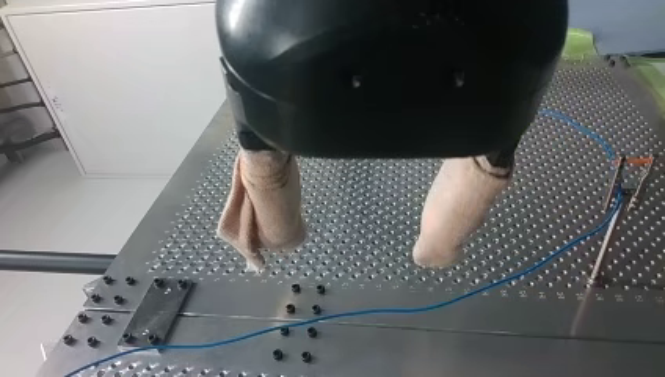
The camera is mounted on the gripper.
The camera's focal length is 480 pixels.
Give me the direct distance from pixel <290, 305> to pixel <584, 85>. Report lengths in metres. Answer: It comes to 0.720 metres.
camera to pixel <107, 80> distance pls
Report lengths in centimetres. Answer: That's 175.3 centimetres.
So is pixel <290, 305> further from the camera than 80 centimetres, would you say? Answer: no
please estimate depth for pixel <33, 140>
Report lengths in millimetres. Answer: Looks like 2285 millimetres.
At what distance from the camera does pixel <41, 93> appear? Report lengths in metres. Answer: It's about 1.828 metres away.
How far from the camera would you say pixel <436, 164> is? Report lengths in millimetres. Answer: 753 millimetres, roughly.
